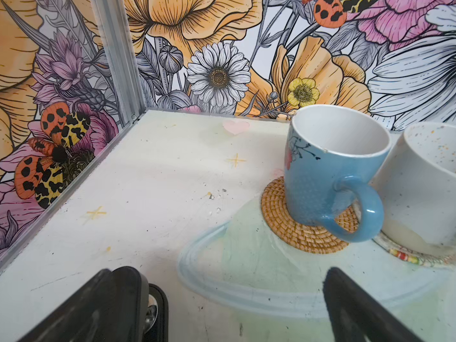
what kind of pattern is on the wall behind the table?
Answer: large colorful flowers
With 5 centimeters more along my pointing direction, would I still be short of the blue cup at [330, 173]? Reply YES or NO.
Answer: YES.
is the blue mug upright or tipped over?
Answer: upright
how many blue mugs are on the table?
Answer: There is one blue mug.
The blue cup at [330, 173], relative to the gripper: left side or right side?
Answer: right
